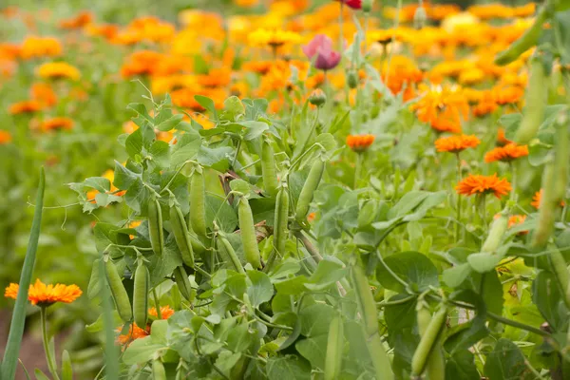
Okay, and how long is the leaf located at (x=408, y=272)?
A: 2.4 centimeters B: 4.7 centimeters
B: 4.7 centimeters
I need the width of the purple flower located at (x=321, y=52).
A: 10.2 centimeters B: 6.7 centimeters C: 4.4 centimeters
C: 4.4 centimeters
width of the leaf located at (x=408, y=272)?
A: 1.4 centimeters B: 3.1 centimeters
B: 3.1 centimeters
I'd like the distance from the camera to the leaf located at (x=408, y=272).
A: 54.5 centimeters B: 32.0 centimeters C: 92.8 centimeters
C: 92.8 centimeters
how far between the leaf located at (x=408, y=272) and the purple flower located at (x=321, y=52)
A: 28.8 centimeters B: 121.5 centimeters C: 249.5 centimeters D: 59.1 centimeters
D: 59.1 centimeters
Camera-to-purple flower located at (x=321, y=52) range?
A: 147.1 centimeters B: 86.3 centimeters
A: 147.1 centimeters
